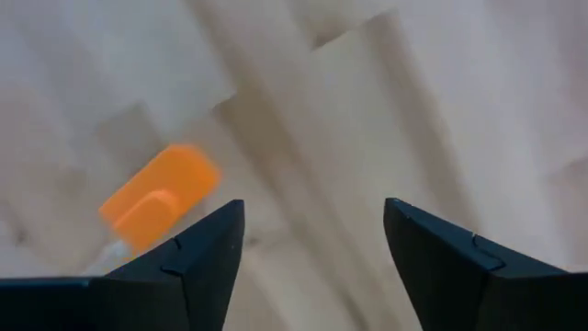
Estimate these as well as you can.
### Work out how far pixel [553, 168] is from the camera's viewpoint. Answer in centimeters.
Around 17.4 centimeters.

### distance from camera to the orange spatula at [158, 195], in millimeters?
The orange spatula at [158, 195] sits about 151 millimeters away.

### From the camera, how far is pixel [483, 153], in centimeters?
Looks like 16.8 centimeters.

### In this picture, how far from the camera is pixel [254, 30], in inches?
It's 5.7 inches away.

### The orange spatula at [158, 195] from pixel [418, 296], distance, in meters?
I get 0.125 meters.

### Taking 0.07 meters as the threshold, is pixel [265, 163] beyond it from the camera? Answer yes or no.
Yes

